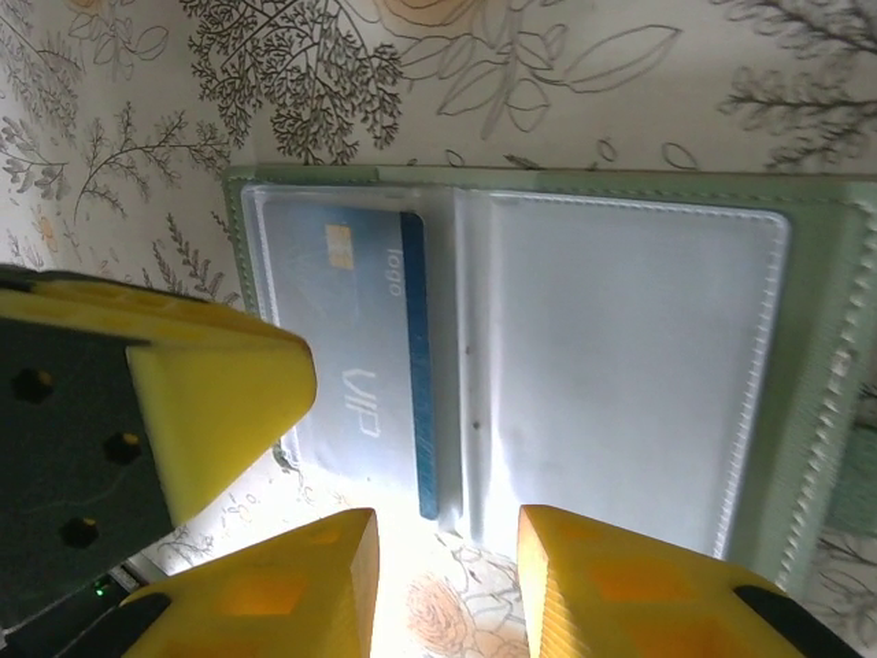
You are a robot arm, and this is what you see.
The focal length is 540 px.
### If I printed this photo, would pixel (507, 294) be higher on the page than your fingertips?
Yes.

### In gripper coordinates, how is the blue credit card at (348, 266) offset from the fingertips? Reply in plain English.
2.4cm to the left, 2.8cm up and 6.0cm forward, gripper frame.

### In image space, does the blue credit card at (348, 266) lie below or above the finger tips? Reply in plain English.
The blue credit card at (348, 266) appears above the finger tips in the frame.

